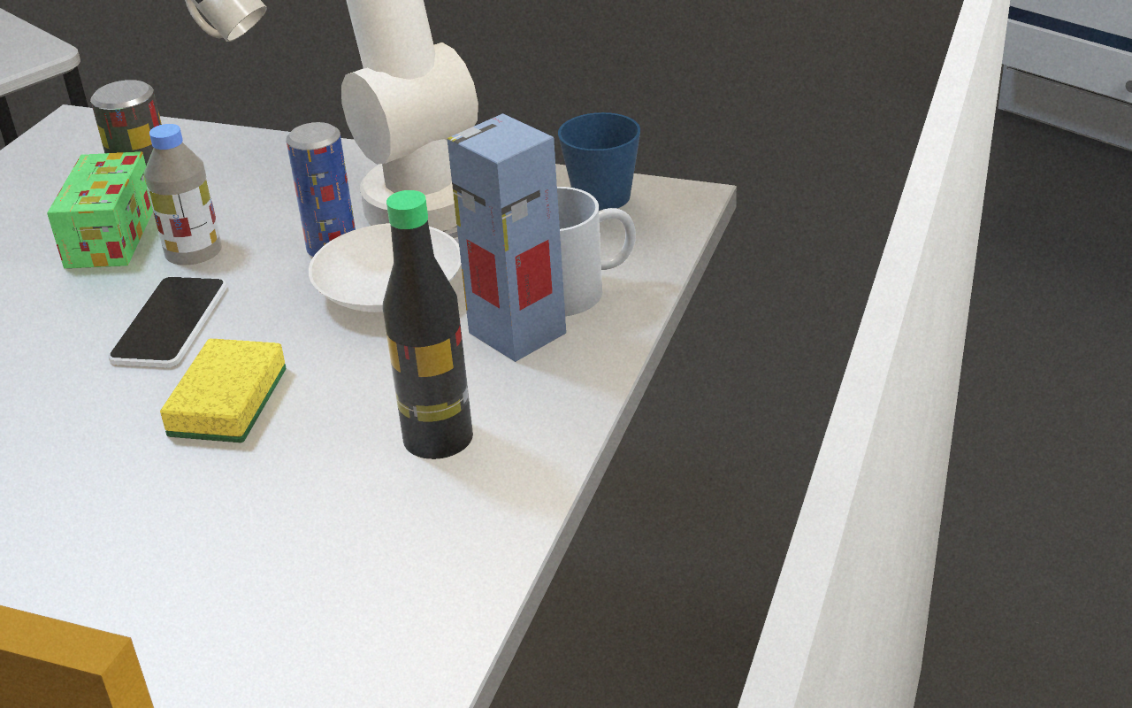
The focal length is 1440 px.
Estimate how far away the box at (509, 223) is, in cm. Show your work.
Real size ≈ 21.8 cm
Edges: (497, 116), (524, 356)
Size in pixels = sqrt((524 - 497)^2 + (356 - 116)^2) = 242 px
Depth = focal length * real size / size in pixels = 1440 * 21.8 / 242 = 129.7 cm
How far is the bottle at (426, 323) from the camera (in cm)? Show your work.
Real size ≈ 5.9 cm
Edges: (385, 329), (459, 319)
Size in pixels = sqrt((459 - 385)^2 + (329 - 319)^2) = 75 px
Depth = focal length * real size / size in pixels = 1440 * 5.9 / 75 = 113.3 cm
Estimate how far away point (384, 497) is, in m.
1.16
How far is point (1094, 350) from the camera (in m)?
2.43
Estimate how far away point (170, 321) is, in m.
1.38
